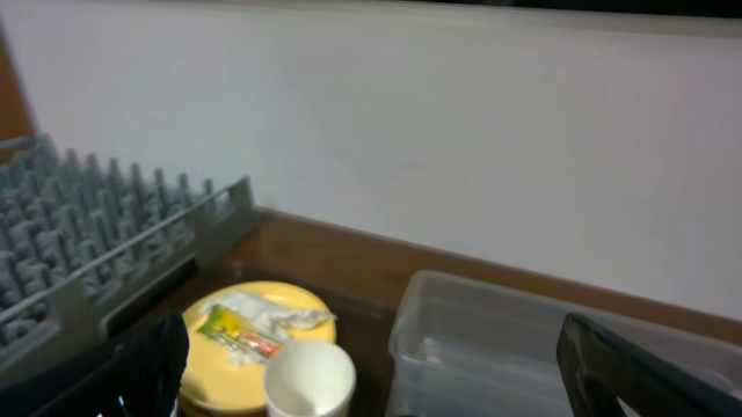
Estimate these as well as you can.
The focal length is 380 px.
Per the wrist feed, pointing the jaws at the plate @ (223, 382) needs a move down.
The axial distance from the jaws to the plate @ (223, 382) is 203 mm.
To grasp the plate @ (223, 382), the jaws have to slide left.
